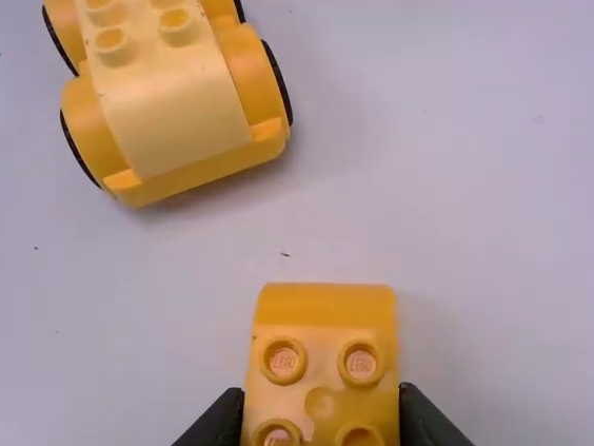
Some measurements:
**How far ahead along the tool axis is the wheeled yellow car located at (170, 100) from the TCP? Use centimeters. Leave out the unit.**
3.7

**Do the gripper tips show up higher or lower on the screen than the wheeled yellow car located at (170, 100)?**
lower

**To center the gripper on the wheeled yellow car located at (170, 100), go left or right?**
left

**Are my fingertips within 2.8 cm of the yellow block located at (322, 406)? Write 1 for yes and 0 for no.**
1

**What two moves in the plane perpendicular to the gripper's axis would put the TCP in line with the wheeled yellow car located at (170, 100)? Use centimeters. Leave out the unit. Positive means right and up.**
-3.7, 6.3

